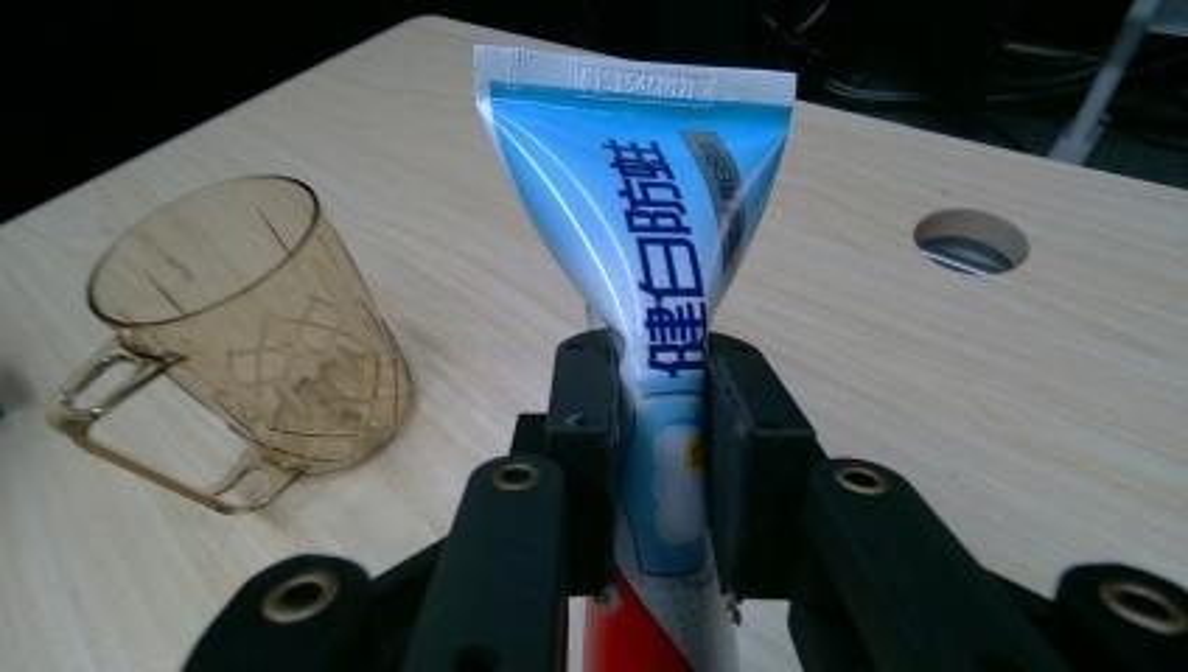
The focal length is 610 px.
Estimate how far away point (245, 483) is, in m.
0.259
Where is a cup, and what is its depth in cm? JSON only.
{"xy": [245, 337], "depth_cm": 19.2}
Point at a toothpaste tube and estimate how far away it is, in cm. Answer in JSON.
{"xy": [651, 211], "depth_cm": 9.7}
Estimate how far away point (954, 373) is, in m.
0.245
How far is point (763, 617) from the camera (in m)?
0.197
